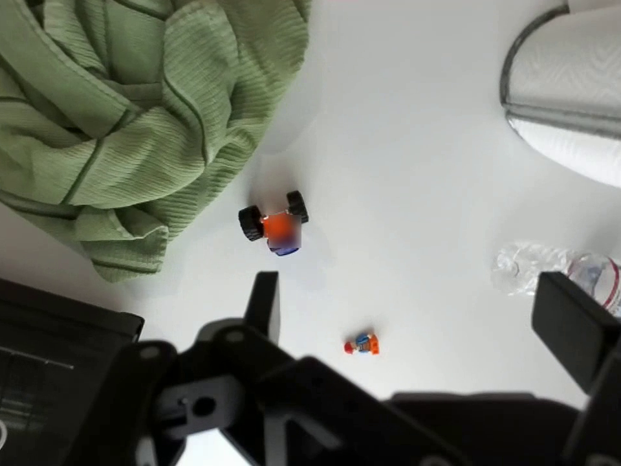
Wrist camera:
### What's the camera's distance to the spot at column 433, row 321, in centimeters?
~49.6 cm

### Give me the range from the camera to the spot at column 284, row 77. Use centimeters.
~36.8 cm

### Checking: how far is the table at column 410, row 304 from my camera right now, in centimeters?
~48.7 cm

